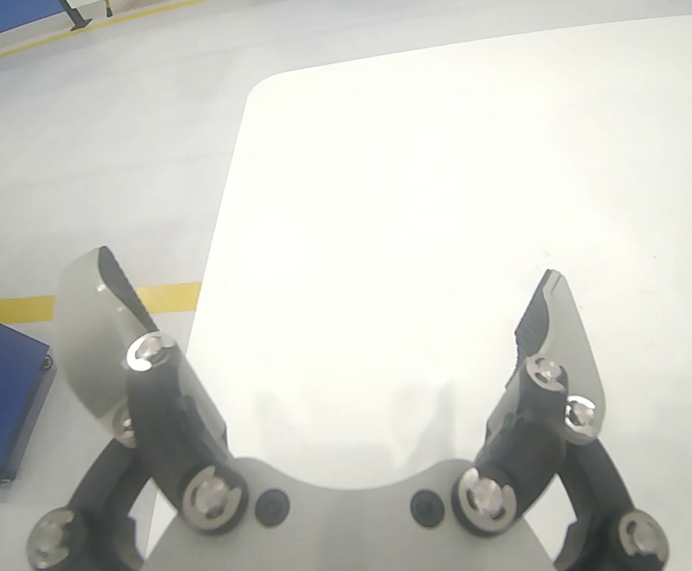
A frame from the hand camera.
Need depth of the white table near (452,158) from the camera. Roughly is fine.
Looks like 36cm.
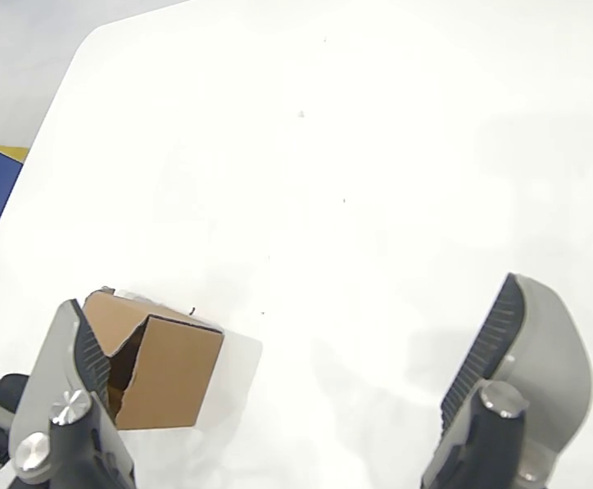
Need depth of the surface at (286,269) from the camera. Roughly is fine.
Looks like 32cm.
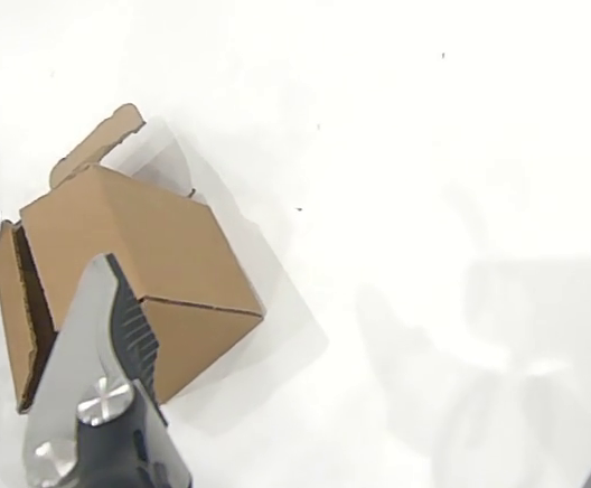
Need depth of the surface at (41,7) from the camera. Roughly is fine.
Looks like 46cm.
